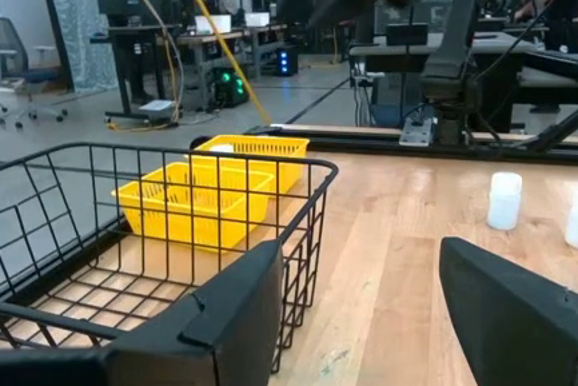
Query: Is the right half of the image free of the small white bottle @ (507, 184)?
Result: no
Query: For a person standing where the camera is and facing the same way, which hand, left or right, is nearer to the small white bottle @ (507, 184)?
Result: right
